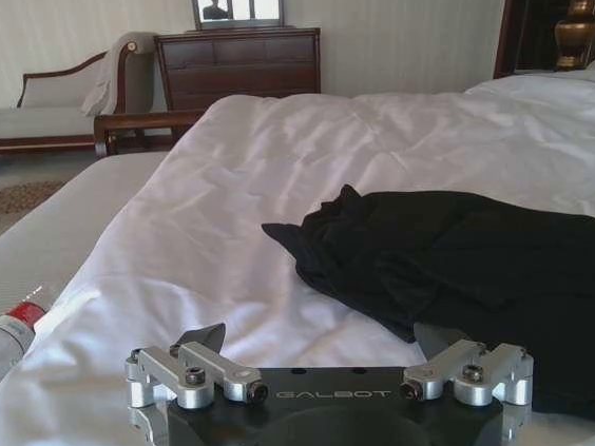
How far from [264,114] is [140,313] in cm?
105.8

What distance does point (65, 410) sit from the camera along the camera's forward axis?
0.27 m

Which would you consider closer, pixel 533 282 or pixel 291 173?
pixel 533 282

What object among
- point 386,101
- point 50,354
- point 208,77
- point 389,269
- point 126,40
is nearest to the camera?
point 50,354

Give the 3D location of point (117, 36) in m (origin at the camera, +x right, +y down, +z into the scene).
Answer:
(-1.429, -1.484, 3.338)

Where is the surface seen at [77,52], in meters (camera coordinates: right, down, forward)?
(-1.765, -1.372, 3.366)

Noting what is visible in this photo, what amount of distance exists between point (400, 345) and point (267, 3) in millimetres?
3468

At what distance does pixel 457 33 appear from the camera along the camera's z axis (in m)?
3.51

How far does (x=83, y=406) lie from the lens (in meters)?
0.28

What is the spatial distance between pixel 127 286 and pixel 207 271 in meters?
0.09

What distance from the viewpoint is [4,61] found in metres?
3.36

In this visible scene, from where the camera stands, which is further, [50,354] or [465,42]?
[465,42]

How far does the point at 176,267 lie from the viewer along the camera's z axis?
437 millimetres

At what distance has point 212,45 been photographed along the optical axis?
9.739 feet

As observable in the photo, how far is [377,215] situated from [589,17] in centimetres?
250.6

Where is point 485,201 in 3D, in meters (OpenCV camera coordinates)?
(0.249, -0.028, 0.550)

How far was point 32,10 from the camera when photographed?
10.591ft

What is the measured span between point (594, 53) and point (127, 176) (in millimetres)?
2713

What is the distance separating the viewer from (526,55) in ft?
11.19

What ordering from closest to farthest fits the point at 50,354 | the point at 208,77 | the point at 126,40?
the point at 50,354 → the point at 126,40 → the point at 208,77

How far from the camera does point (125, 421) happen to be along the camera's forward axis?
27.7cm

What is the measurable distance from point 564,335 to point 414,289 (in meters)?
0.14

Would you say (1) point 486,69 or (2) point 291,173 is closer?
(2) point 291,173
